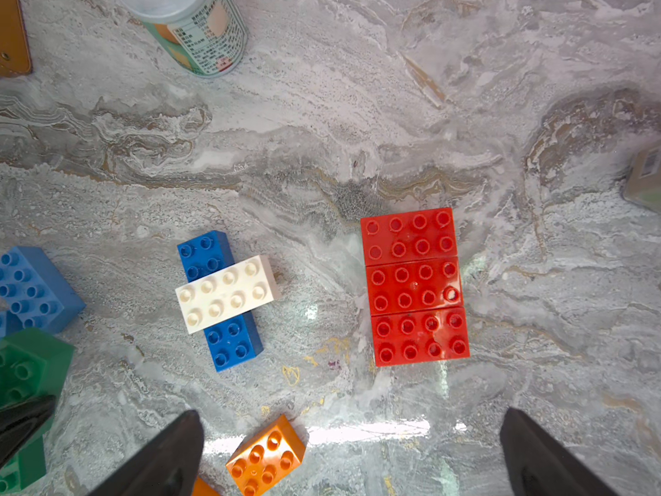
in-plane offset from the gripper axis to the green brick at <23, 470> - 25.0 centimeters left, then 15.7 centimeters down.
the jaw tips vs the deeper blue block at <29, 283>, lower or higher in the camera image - Lower.
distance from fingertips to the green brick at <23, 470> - 30.5 centimeters.
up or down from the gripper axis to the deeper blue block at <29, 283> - Down.
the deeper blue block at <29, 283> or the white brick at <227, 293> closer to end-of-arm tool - The white brick.
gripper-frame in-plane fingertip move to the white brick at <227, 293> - 8.5 centimeters left, then 3.1 centimeters down.
